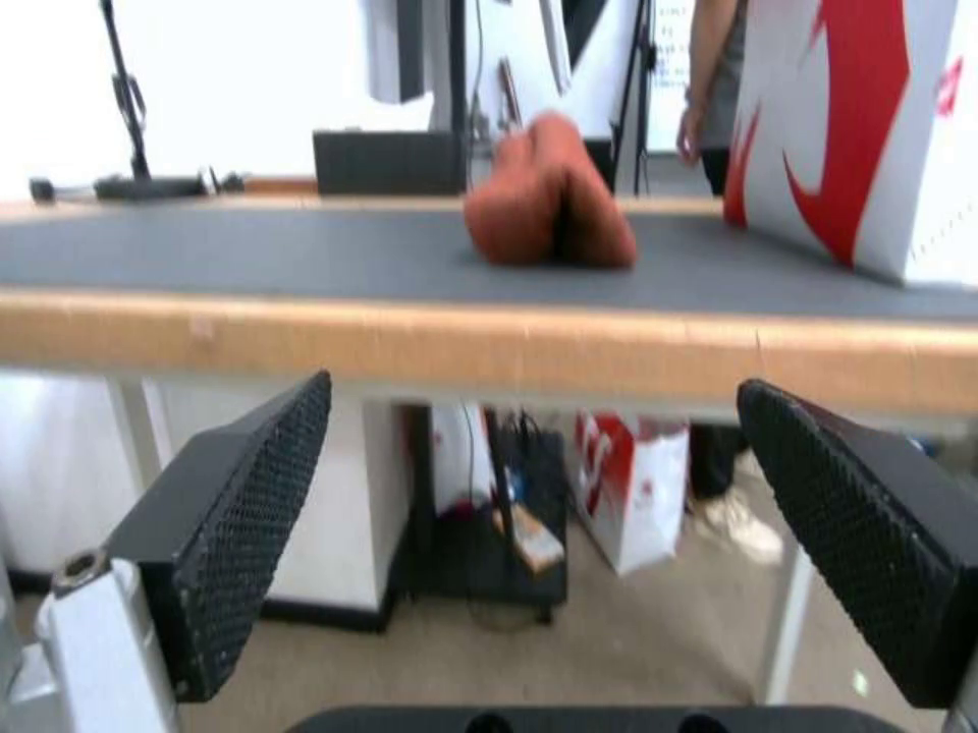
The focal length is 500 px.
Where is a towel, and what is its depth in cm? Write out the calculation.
Location: (550, 194)
Edges: (477, 249), (603, 180)
Size in the image = sqrt((603 - 477)^2 + (249 - 180)^2) = 144 px
Real size: about 9.4 cm
Distance = focal length * real size / size in the image = 500 * 9.4 / 144 = 32.6 cm
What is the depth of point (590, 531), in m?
1.456
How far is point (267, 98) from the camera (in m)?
1.046
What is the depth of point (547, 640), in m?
1.152
